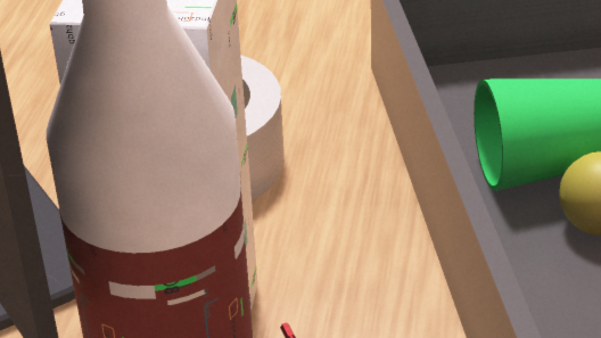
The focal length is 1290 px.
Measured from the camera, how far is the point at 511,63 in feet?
2.891

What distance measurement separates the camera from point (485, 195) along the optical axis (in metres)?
0.765

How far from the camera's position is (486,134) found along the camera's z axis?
0.787 meters

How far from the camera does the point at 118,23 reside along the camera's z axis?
469 mm

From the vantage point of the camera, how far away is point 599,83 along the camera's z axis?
0.751 m

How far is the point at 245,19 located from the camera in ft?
3.112

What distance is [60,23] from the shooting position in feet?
1.801

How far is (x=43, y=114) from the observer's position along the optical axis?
85.8 cm
